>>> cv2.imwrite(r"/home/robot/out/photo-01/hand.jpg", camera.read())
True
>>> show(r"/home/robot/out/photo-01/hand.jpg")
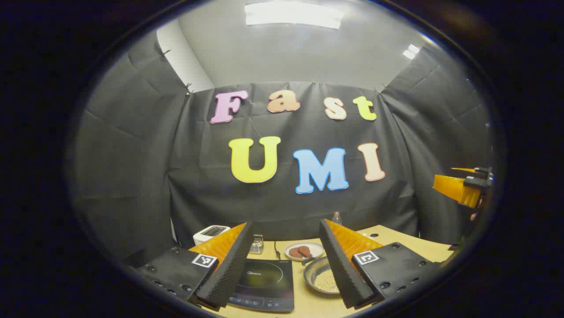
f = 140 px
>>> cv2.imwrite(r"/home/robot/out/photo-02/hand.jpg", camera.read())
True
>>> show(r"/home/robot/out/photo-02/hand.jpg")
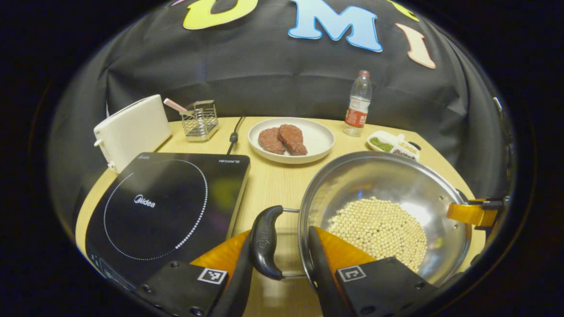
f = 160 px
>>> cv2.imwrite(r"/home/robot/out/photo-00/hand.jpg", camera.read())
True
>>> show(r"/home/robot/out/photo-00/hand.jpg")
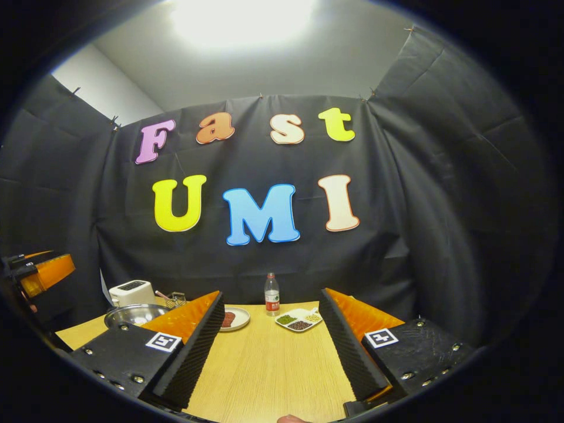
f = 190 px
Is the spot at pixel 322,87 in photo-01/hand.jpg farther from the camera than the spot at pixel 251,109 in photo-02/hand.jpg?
yes
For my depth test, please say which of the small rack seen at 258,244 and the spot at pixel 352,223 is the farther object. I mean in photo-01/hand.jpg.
the spot at pixel 352,223
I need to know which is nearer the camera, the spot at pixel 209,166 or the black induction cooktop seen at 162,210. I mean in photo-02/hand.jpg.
the black induction cooktop seen at 162,210
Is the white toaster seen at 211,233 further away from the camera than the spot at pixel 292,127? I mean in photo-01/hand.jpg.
no
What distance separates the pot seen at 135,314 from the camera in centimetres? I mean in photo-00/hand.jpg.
about 43 cm
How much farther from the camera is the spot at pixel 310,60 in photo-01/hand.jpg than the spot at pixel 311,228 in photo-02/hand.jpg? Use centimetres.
150 cm
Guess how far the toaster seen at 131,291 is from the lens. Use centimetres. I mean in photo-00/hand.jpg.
about 50 cm
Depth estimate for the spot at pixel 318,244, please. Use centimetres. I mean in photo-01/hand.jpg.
about 65 cm
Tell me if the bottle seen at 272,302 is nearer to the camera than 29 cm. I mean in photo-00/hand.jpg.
no
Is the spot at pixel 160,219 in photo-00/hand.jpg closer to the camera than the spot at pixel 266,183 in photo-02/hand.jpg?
no
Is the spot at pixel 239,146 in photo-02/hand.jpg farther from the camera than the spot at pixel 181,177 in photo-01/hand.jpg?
no
